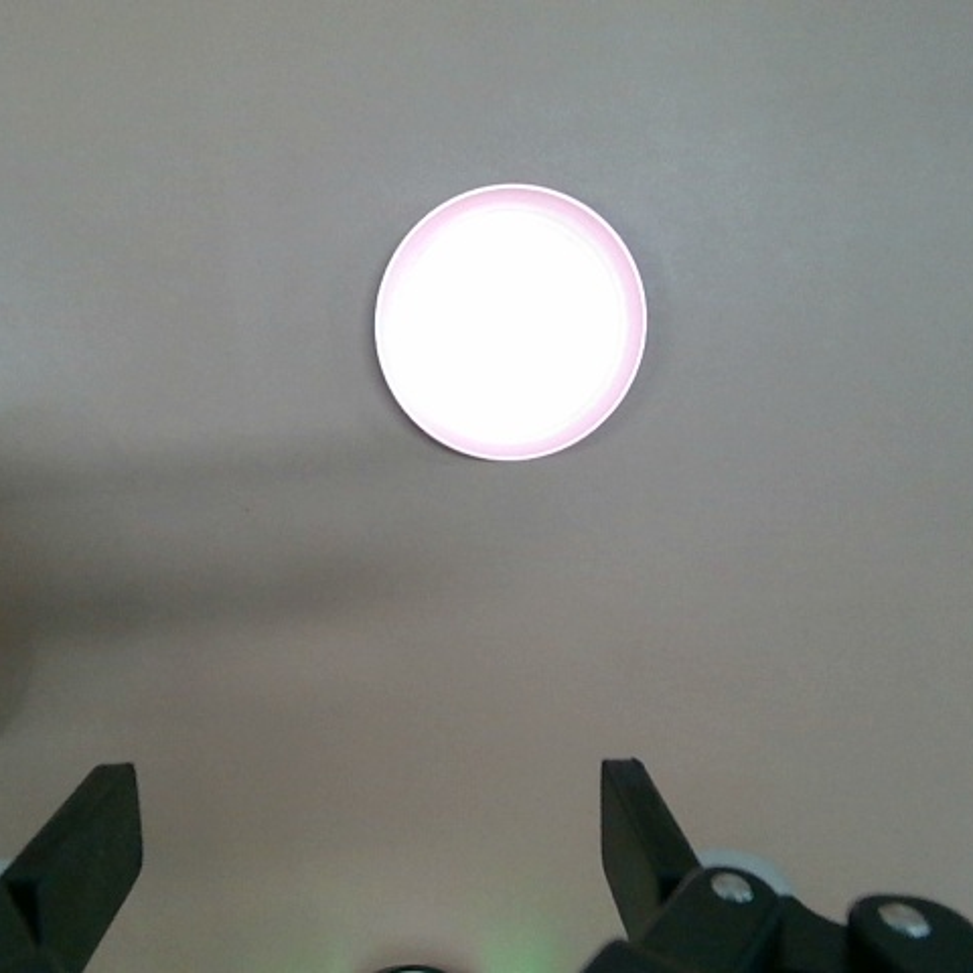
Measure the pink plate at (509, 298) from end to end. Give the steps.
Actual size ~ 19.6 cm
Opposite edges: (510, 185), (510, 459)
Apparent size = 459 - 185 = 274 px
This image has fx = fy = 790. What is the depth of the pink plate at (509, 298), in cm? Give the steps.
Depth = focal length * actual size / apparent size = 790 * 19.6 / 274 = 56.5 cm
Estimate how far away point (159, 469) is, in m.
0.614
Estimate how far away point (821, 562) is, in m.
0.619
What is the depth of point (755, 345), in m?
0.588
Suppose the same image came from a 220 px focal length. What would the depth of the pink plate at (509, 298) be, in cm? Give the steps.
Depth = focal length * actual size / apparent size = 220 * 19.6 / 274 = 15.7 cm
